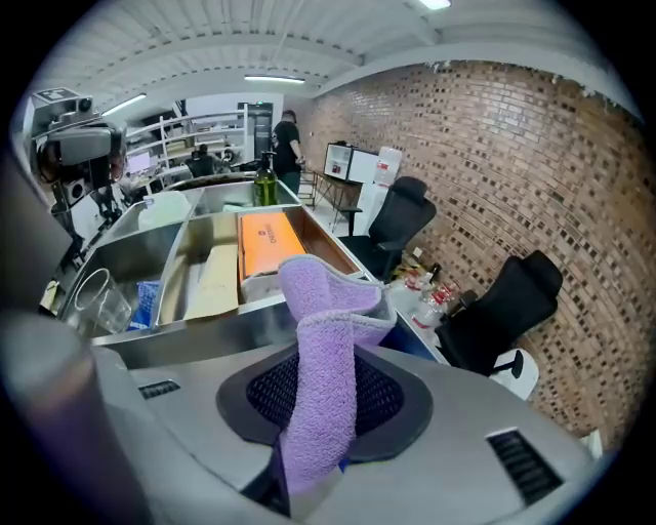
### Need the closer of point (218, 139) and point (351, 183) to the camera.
Closer: point (351, 183)

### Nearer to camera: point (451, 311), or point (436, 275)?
Point (451, 311) is the nearer one.

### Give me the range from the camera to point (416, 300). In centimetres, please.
Roughly 130cm from the viewpoint.

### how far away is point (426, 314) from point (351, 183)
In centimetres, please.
Around 239cm, point to point.

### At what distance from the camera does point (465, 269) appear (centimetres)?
Maybe 132cm.

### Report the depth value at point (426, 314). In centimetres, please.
Point (426, 314) sits about 122cm away.

